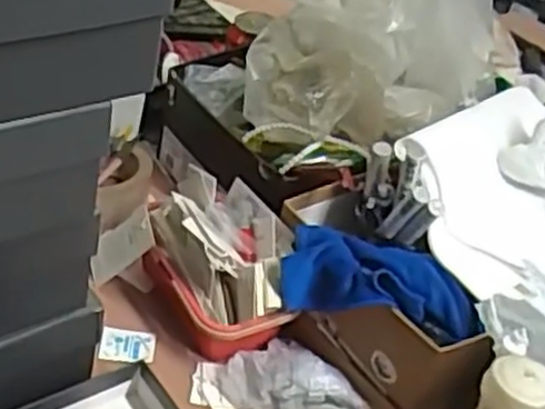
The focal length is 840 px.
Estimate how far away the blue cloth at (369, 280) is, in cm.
65.7
